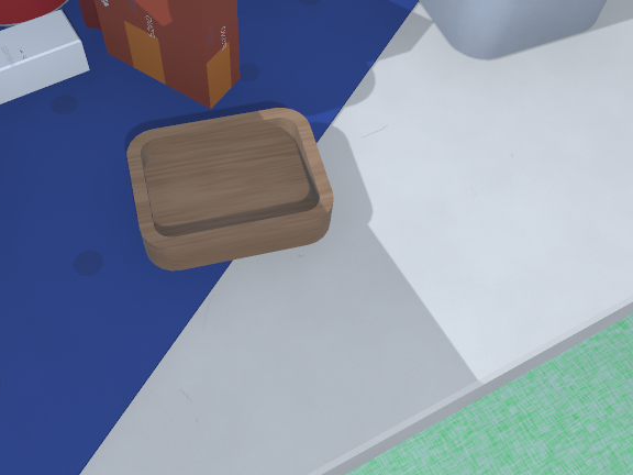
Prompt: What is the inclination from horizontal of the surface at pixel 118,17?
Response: 90°

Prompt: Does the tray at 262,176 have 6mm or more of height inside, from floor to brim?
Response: yes

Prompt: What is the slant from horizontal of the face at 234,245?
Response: 90°

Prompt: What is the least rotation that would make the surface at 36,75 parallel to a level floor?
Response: 90°

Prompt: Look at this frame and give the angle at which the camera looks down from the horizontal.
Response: 58°

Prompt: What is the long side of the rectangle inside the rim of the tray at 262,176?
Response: 65mm

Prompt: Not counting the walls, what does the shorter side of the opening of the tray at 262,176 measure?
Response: 48mm

